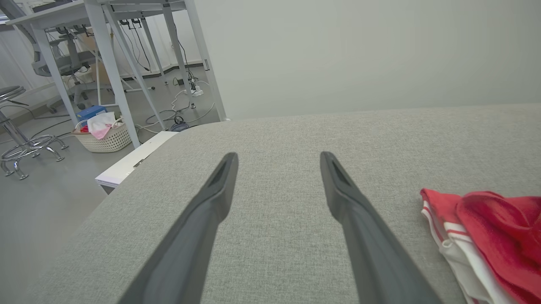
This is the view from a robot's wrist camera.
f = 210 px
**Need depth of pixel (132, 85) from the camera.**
Around 97.9 in.

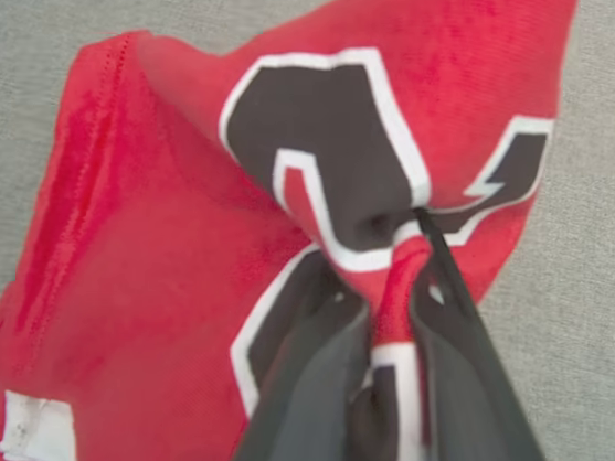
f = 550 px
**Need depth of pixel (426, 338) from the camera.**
Around 2.9 in.

